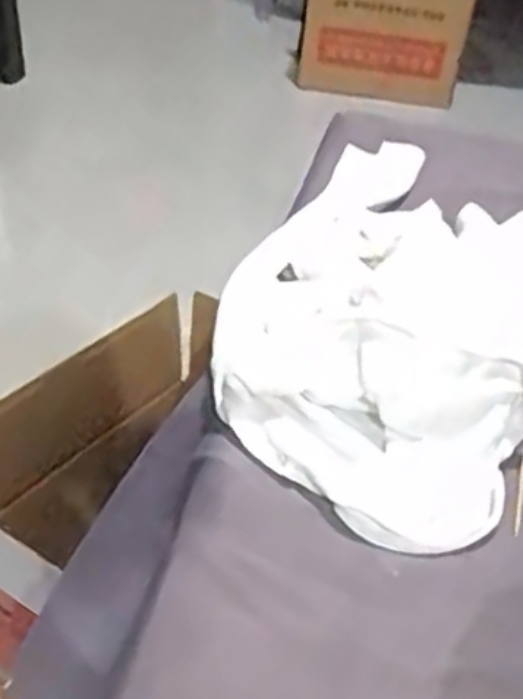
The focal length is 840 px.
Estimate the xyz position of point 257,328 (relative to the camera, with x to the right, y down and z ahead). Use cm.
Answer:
(-0.2, -0.8, 45.4)

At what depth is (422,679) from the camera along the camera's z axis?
1.002 ft

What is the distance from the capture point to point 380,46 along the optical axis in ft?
6.79

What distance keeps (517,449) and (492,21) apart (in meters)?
2.52

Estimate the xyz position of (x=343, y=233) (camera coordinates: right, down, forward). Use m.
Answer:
(0.052, -0.068, 0.536)

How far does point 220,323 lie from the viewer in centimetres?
46.3

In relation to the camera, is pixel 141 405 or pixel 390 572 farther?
pixel 141 405

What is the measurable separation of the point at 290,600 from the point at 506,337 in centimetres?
17.3

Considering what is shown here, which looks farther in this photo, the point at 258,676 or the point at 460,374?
the point at 460,374

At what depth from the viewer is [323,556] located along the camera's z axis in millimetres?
355

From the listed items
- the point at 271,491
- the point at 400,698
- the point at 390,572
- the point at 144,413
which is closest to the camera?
the point at 400,698

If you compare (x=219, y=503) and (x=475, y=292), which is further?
(x=475, y=292)

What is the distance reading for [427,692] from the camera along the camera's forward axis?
0.30 metres

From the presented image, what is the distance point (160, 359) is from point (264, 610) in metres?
0.59

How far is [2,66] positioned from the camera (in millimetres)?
2181

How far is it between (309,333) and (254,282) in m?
0.06

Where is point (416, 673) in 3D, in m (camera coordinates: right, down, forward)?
(0.061, 0.126, 0.308)

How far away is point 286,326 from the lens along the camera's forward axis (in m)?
0.45

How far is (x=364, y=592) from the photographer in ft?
1.12

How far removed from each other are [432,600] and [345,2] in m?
2.05

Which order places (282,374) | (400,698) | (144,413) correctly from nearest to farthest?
1. (400,698)
2. (282,374)
3. (144,413)

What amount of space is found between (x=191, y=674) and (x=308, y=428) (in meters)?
0.14

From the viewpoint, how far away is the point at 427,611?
33.2cm
